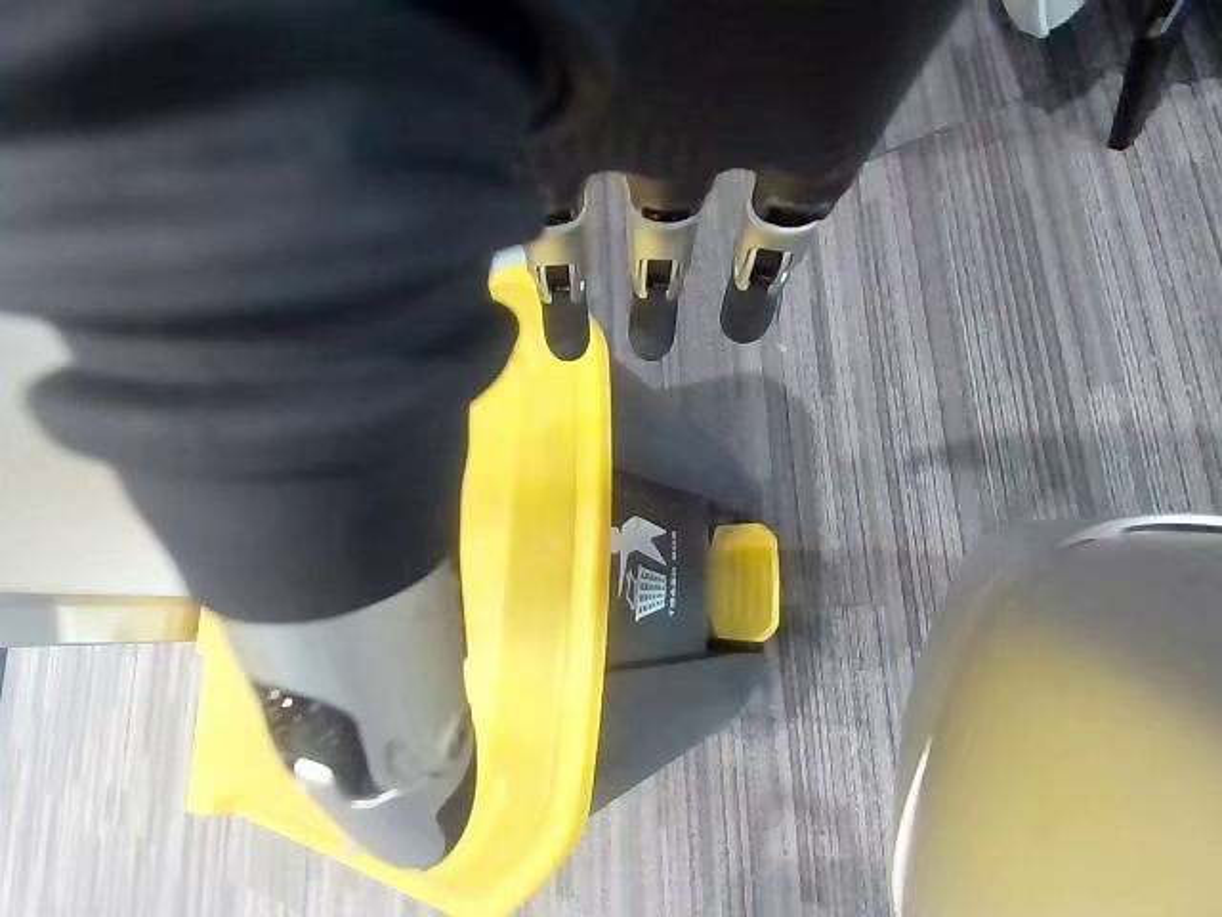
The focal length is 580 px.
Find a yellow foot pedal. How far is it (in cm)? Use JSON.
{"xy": [745, 558], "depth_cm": 60.6}
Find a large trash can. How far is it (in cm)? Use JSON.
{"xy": [642, 562], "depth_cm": 36.9}
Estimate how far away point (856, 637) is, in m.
0.578
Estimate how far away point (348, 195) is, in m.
0.043
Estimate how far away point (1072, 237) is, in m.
0.541
